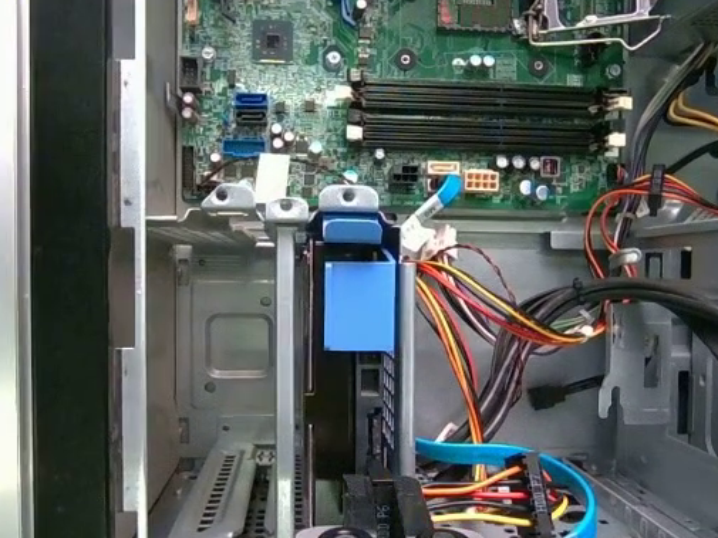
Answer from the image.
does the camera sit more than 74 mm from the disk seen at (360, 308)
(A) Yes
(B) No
A

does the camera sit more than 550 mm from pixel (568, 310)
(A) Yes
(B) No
B

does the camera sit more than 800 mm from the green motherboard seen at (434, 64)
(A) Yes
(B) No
B

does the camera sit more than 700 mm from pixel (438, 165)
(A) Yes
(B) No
B

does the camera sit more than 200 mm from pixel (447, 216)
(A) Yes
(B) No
A

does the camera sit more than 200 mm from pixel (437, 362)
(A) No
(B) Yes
B

